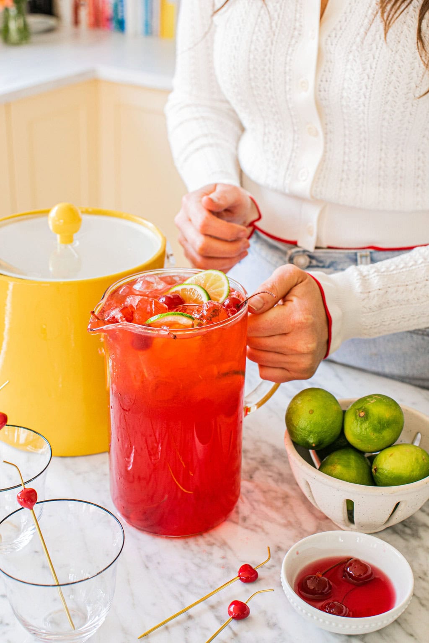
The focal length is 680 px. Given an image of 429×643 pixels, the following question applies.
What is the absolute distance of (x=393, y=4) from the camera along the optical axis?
881 millimetres

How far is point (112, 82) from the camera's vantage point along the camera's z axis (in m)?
2.30

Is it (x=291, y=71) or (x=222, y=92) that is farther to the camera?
(x=222, y=92)

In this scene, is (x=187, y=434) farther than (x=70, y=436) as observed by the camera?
No

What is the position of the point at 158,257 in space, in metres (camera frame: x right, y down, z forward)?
(-0.07, -0.08, 0.80)

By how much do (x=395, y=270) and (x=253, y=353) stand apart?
233 mm

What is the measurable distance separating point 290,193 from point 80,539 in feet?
2.19

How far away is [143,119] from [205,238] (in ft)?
4.97

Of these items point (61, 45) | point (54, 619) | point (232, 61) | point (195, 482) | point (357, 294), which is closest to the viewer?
point (54, 619)

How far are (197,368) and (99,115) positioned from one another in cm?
199

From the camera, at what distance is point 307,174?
106cm

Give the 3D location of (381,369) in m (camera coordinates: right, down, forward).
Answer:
(0.26, 0.08, 1.07)

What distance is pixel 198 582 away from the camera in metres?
0.64

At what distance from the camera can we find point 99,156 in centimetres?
249

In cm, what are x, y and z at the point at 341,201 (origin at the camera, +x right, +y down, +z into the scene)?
(20, -19, 106)

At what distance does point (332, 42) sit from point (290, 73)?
77 millimetres

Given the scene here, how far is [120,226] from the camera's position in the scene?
881 mm

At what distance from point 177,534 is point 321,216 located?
603 millimetres

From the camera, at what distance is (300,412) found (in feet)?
2.31

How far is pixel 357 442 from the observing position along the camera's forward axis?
0.69m

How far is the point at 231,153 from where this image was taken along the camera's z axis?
1.22 metres

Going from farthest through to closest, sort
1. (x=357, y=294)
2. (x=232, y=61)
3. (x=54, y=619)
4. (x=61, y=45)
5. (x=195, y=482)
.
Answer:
(x=61, y=45)
(x=232, y=61)
(x=357, y=294)
(x=195, y=482)
(x=54, y=619)

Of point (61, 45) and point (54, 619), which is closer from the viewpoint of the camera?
point (54, 619)
